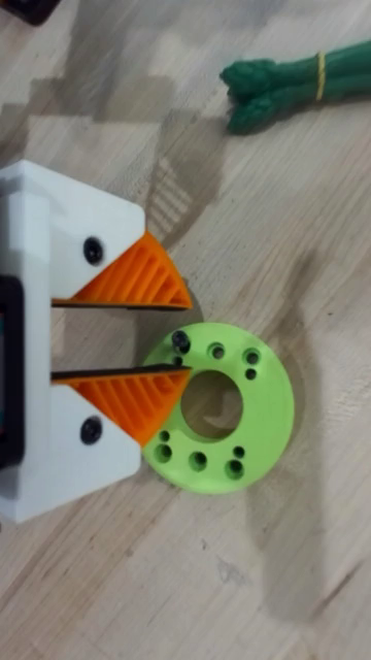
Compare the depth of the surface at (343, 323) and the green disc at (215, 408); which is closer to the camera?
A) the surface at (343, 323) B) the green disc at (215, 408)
A)
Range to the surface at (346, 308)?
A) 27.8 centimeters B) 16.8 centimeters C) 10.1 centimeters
B)
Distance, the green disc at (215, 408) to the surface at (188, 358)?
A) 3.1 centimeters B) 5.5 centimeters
A)
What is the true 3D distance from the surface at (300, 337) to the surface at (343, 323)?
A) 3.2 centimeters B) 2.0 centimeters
B)
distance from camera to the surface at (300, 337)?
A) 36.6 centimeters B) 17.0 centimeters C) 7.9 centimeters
B)
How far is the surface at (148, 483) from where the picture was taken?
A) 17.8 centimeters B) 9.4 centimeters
A)
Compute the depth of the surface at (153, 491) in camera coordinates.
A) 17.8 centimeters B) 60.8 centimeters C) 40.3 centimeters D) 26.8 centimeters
A)
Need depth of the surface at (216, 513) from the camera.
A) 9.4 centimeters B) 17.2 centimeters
B)
